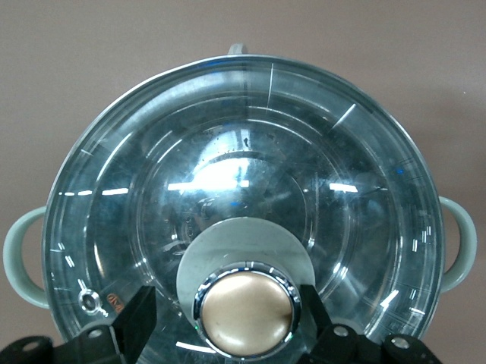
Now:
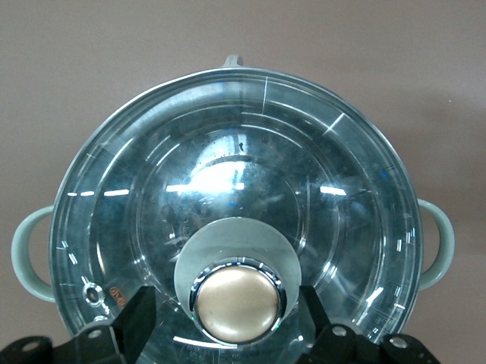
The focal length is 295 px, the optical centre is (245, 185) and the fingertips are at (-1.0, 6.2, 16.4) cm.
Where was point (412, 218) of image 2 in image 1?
[432, 217]
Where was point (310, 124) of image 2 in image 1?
[320, 117]
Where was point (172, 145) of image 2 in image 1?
[174, 141]
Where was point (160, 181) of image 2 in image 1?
[161, 179]
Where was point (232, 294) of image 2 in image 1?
[240, 303]
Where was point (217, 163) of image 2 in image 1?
[221, 160]
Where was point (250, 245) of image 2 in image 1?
[260, 247]
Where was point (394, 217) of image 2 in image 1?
[412, 215]
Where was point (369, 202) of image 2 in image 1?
[384, 200]
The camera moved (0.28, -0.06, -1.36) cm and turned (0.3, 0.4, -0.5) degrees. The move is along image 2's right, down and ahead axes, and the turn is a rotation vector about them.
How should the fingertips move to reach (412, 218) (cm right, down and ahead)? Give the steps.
In image 1: (432, 217)
Lens distortion: small
Corrected for the turn = (432, 217) rotated by (-0.3, -0.4, 0.5) degrees = (429, 220)
Parallax in x = 429 - 412 = 17 px
Pixels from centre = 429 - 245 = 184 px
Depth = (focal length * move right - pixels from centre * move ahead) / parallax = (295 * 0.28 - 184 * (-1.36)) / 17 = (82.6 - (-250.24)) / 17 = 332.84 / 17 = 19.6 cm
Right of the camera = (x - centre x) * depth / focal length = (412 - 245) * 19.6 / 295 = 11.1 cm
Down from the camera = (y - centre y) * depth / focal length = (218 - 185) * 19.6 / 295 = 2.2 cm
From the fingertips = (right, down, depth) - fingertips = (11.1, 2.2, 19.6) - (-1.0, 6.2, 16.4) = (12.1, -4.0, 3.2) cm
Would closing now pinch that exact spot? no
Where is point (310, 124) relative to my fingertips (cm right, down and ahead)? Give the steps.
In image 1: (320, 117)
Lens distortion: small
Corrected for the turn = (320, 117) rotated by (-0.3, -0.4, 0.5) degrees = (318, 119)
Parallax in x = 318 - 310 = 8 px, too small to triangulate
Depth ~ 19.0 cm
Right of the camera = (x - centre x) * depth / focal length = (310 - 245) * 19.0 / 295 = 4.2 cm
Down from the camera = (y - centre y) * depth / focal length = (124 - 185) * 19.0 / 295 = -3.9 cm
From the fingertips = (right, down, depth) - fingertips = (4.2, -3.9, 19.0) - (-1.0, 6.2, 16.4) = (5.2, -10.1, 2.6) cm
Would closing now pinch that exact spot? no
